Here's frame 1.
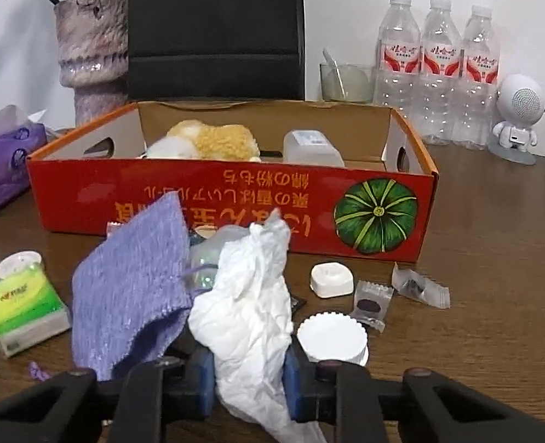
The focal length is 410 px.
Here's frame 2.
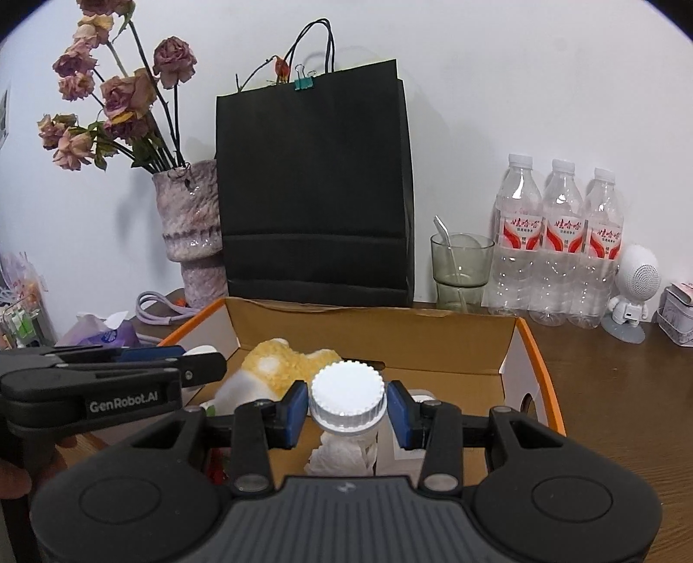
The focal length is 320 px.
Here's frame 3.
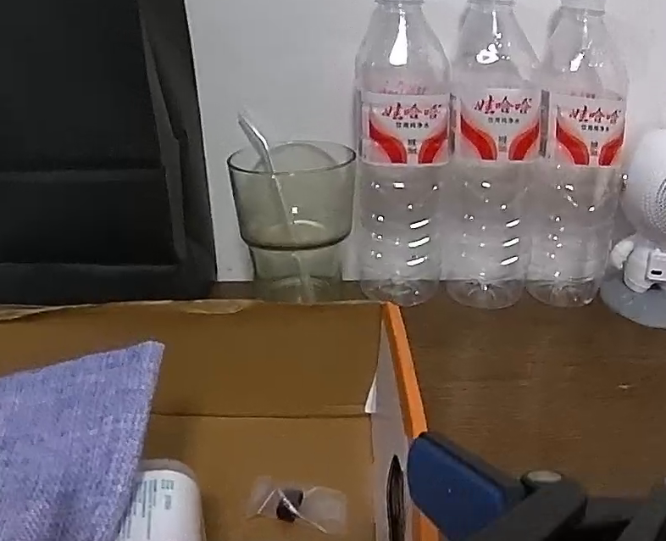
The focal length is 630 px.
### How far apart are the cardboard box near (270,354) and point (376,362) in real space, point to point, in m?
0.054 m

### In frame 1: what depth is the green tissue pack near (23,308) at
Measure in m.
0.210 m

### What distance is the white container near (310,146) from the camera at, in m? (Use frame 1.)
0.319 m

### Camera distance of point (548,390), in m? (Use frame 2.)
0.183 m

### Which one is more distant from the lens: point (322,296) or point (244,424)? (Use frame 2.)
point (322,296)

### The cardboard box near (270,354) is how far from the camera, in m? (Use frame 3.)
0.316 m

